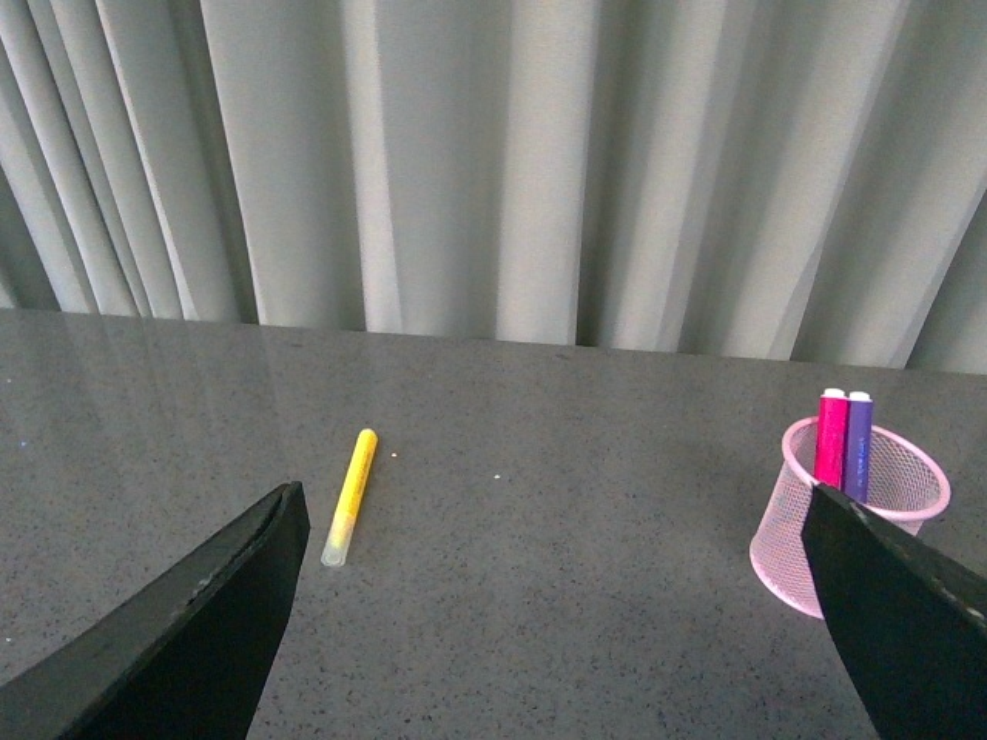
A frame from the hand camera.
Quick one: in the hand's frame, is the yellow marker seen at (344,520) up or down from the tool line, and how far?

down: 0.230 meters

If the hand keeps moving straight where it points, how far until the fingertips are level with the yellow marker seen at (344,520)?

about 0.245 meters

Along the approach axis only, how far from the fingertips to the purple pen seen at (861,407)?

about 0.225 meters

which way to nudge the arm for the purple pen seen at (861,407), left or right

right

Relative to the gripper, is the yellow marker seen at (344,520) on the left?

yes

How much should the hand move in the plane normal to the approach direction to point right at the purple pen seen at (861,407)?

right: 0.208 meters, then down: 0.125 meters

